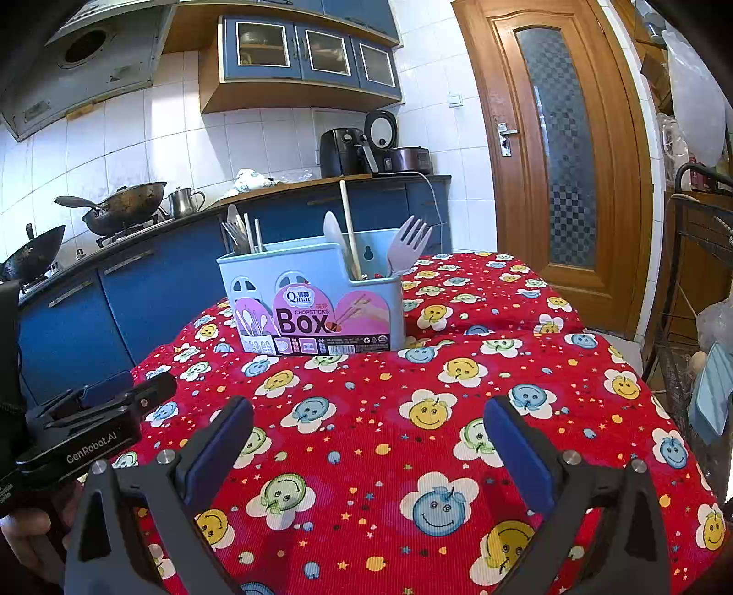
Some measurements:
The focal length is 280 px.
Looking at the pale fork near [407, 244], how wide is it? Measure in meters. Answer in a sentence. I'd put it at 0.026 m.
How far does the camera sit from the pale fork near [407, 244]? Measure in meters. Tell me briefly. 0.219 m.
How far does the camera sit from the pale spoon near [334, 235]? Measure in meters. Tell me briefly. Close to 0.265 m.
Tell me how far it is between the wooden door near [556, 151] and the pale fork near [407, 244]. Measure in meters. Tell me briefly. Roughly 1.316 m in a straight line.
How much distance separates the camera from the red smiley-patterned tablecloth near [412, 389]? Measure in meters. Answer in a sentence. I'd estimate 0.205 m.
